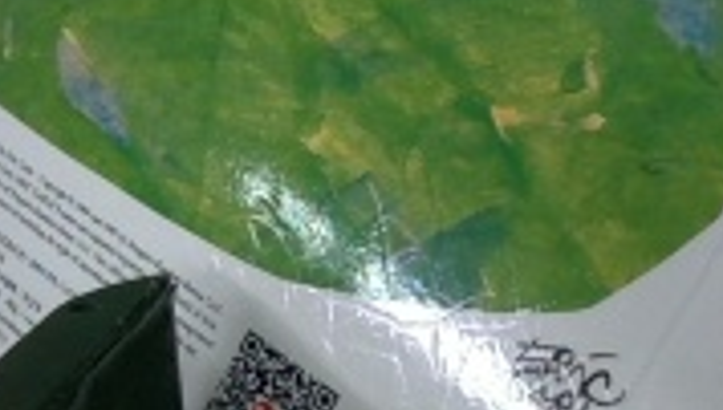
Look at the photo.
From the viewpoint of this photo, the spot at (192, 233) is 96 millimetres away.
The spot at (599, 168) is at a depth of 78 millimetres.
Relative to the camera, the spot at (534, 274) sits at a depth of 79 millimetres.
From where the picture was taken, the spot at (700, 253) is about 73 millimetres away.
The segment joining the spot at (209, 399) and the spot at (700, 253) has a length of 51 millimetres.
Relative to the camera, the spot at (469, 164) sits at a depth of 83 millimetres.
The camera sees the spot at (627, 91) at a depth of 77 millimetres.
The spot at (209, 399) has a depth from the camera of 92 millimetres.
